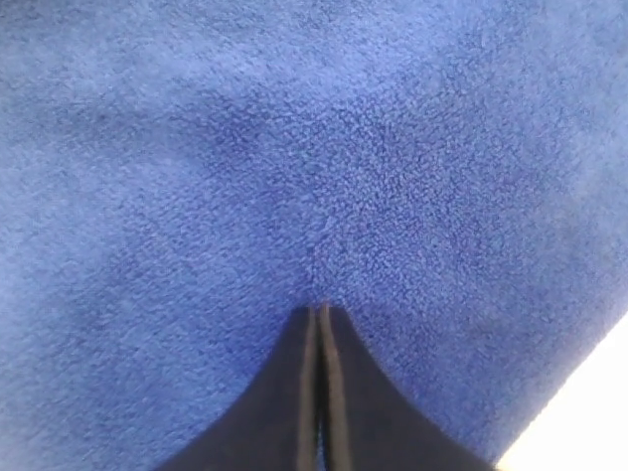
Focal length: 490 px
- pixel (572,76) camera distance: 14 cm
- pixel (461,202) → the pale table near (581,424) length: 9 cm
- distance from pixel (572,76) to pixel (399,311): 8 cm
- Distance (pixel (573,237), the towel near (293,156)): 8 cm
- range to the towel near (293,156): 12 cm
